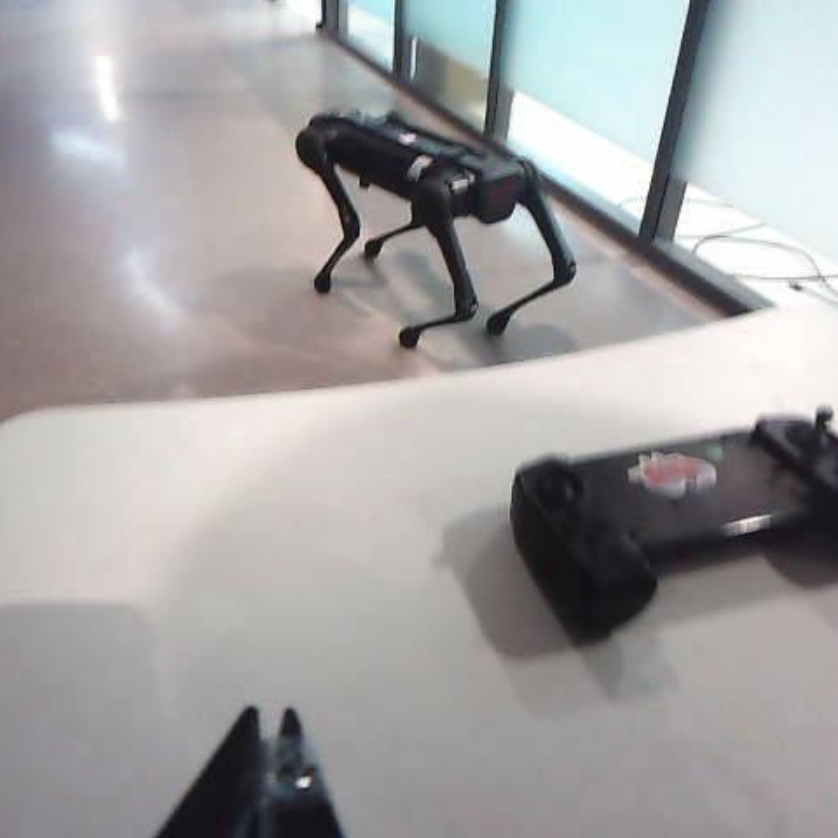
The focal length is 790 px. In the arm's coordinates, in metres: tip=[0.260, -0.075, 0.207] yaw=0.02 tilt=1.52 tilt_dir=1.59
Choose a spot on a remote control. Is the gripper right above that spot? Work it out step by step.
Remote control: pixel (695, 524)
Going straight down, the gripper lands: below the picture
Error right in the picture ≈ 0.190 m
Error up in the picture ≈ 0.280 m
Picture right, in the arm's axes = (cos(yaw), sin(yaw)) = (cos(0.02), sin(0.02)) = (1.000, 0.020)
Picture up, in the arm's axes = (-sin(yaw), cos(yaw)) = (-0.020, 1.000)
Move = error right · picture right + error up · picture up = 0.190 · (1.000, 0.020) + 0.280 · (-0.020, 1.000) = (0.184, 0.284) m
New position = tip + move = (0.260, -0.075) + (0.184, 0.284) = (0.444, 0.209) m
Length of the move = √(0.184² + 0.284²) = 0.338 m
Lined up (within 0.02 m)? 0.338 ≥ 0.02, so no
